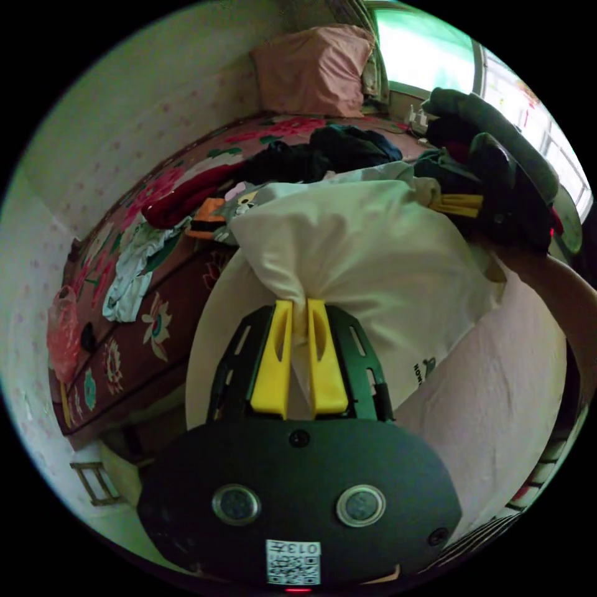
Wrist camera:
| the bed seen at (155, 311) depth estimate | 31.2 cm. |
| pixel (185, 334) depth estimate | 28.8 cm. |
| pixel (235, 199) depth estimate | 32.4 cm. |
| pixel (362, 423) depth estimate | 4.8 cm. |
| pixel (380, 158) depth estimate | 33.5 cm. |
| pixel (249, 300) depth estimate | 23.5 cm. |
